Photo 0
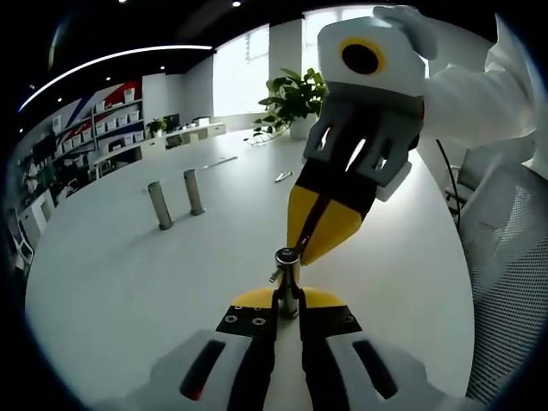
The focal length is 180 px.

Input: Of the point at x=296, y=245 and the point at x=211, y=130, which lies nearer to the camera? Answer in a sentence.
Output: In this photo, of the point at x=296, y=245 and the point at x=211, y=130, the one closer to the camera is the point at x=296, y=245.
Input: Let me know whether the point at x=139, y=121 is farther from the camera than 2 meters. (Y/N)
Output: Y
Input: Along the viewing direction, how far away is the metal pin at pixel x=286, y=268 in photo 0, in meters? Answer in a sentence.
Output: Looking through the camera, the metal pin at pixel x=286, y=268 in photo 0 is about 0.10 meters away.
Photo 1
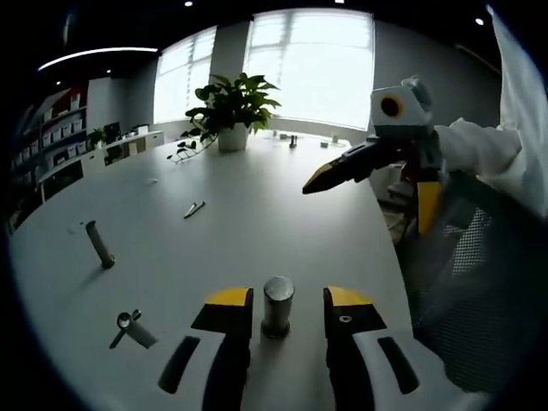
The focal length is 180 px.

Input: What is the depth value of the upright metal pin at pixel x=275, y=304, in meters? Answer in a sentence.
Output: In camera coordinates, the upright metal pin at pixel x=275, y=304 has a depth of 0.10 meters.
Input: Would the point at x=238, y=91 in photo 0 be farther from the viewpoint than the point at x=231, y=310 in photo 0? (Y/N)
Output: Y
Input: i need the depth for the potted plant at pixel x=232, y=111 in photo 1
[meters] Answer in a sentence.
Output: From where the picture was taken, the potted plant at pixel x=232, y=111 in photo 1 is about 0.64 meters away.
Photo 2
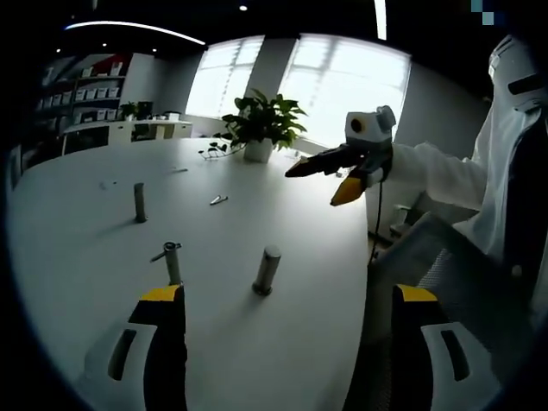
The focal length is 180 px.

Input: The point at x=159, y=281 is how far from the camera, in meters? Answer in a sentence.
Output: From the viewpoint of this photo, the point at x=159, y=281 is 0.18 meters away.
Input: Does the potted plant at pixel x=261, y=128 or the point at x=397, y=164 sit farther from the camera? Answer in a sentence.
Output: Of the potted plant at pixel x=261, y=128 and the point at x=397, y=164, the one with the larger depth is the potted plant at pixel x=261, y=128.
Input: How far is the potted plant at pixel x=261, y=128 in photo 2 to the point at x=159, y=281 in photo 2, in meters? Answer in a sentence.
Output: As the crow flies, the potted plant at pixel x=261, y=128 in photo 2 to the point at x=159, y=281 in photo 2 is 0.75 meters.
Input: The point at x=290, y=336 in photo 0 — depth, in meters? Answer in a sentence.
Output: The point at x=290, y=336 in photo 0 lies at roughly 0.11 meters from the camera.
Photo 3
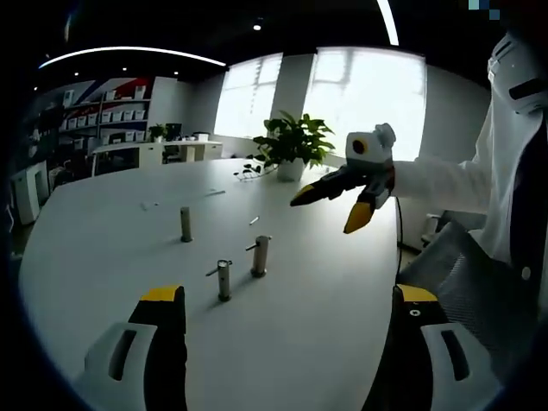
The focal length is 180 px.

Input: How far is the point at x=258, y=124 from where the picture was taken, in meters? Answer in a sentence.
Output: Looking through the camera, the point at x=258, y=124 is about 3.20 meters away.
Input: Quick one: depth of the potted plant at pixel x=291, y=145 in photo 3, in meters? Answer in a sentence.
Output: The photo places the potted plant at pixel x=291, y=145 in photo 3 at a depth of 0.85 meters.
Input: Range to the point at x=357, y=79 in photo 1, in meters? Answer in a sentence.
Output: The estimated depth of the point at x=357, y=79 in photo 1 from the camera is 1.66 meters.
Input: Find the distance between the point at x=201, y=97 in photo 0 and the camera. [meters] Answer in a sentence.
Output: Along the camera's viewing axis, the point at x=201, y=97 in photo 0 is 3.77 meters out.
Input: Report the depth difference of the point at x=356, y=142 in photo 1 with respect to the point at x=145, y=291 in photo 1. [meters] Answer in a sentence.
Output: Relative to the point at x=145, y=291 in photo 1, the point at x=356, y=142 in photo 1 is further back by 1.85 meters.
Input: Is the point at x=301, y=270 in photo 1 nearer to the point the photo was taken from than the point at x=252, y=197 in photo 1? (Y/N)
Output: Y
